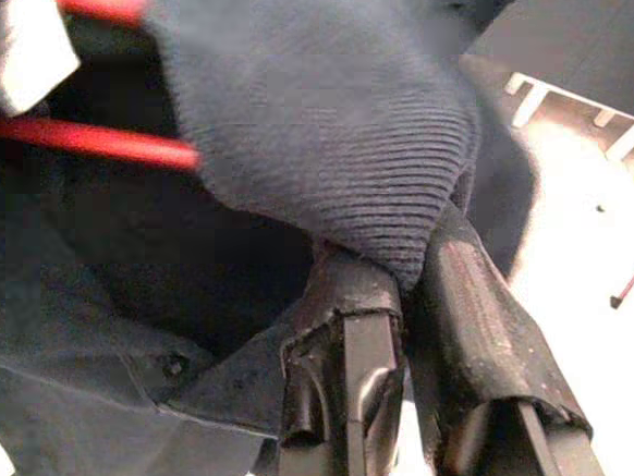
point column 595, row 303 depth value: 101 cm
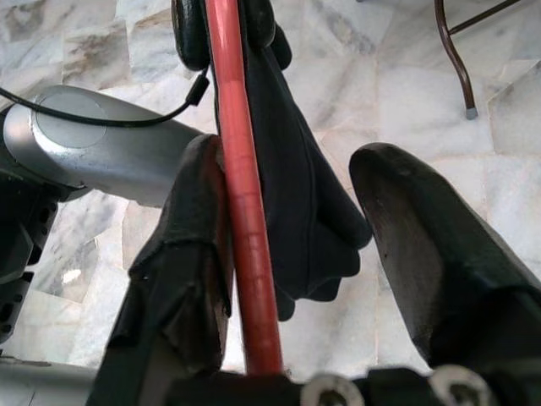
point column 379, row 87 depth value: 99 cm
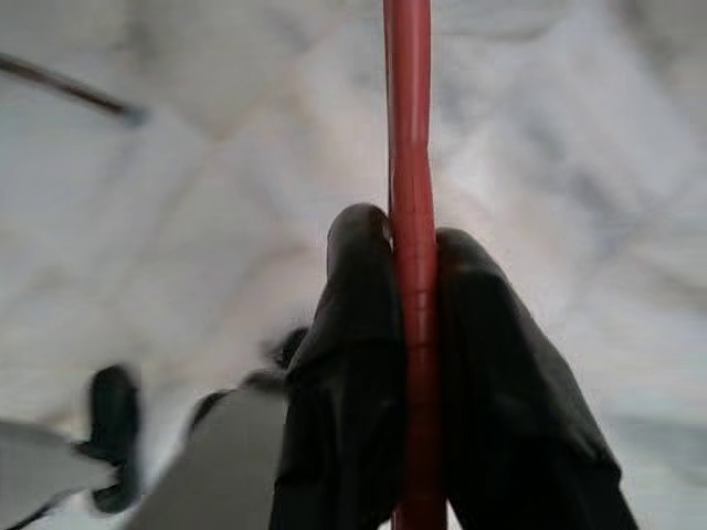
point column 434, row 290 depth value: 7 cm
